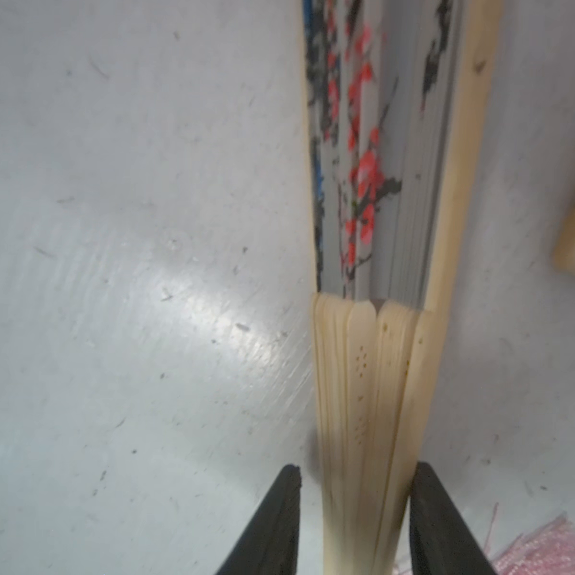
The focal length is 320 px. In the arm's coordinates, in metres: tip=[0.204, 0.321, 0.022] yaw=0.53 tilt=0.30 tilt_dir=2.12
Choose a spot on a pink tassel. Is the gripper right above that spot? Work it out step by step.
Pink tassel: at (552, 552)
Where the gripper would land: (324, 476)
Error right in the image ≈ 0.077 m
Error up in the image ≈ -0.031 m
Image right, in the arm's axes = (cos(yaw), sin(yaw)) = (cos(0.53), sin(0.53)) = (0.863, 0.506)
Image up, in the arm's axes = (-sin(yaw), cos(yaw)) = (-0.506, 0.863)
Move = error right × image right + error up × image up = 0.077 × (0.863, 0.506) + (-0.031) × (-0.506, 0.863) = (0.082, 0.012) m
Target = tip + move = (0.204, 0.321) + (0.082, 0.012) = (0.286, 0.333) m
Length of the move = √(0.082² + 0.012²) = 0.083 m
Lined up (within 0.02 m)? 0.083 ≥ 0.02, so no
